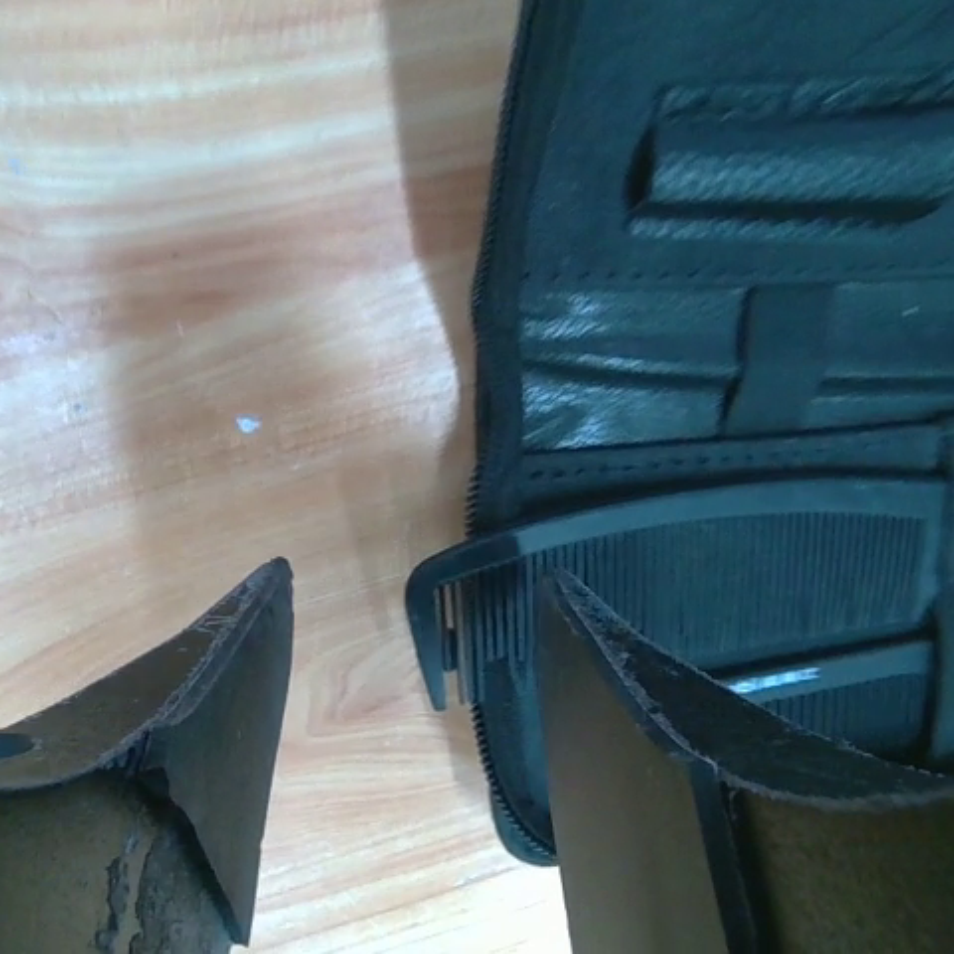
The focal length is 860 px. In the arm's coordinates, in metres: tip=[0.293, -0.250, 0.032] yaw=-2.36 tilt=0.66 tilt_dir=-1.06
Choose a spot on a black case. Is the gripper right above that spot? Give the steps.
Black case: at (865, 267)
Spot straight below the gripper: (390, 547)
Error right in the image ≈ 0.082 m
Error up in the image ≈ 0.055 m
Image right, in the arm's axes = (cos(yaw), sin(yaw)) = (cos(-2.36), sin(-2.36)) = (-0.710, -0.704)
Image up, in the arm's axes = (-sin(yaw), cos(yaw)) = (0.704, -0.710)
Move = error right × image right + error up × image up = 0.082 × (-0.710, -0.704) + 0.055 × (0.704, -0.710) = (-0.020, -0.097) m
Target = tip + move = (0.293, -0.250) + (-0.020, -0.097) = (0.273, -0.347) m
Distance to move = √((-0.020)² + (-0.097)²) = 0.099 m
Lined up (within 0.02 m)? 0.099 ≥ 0.02, so no
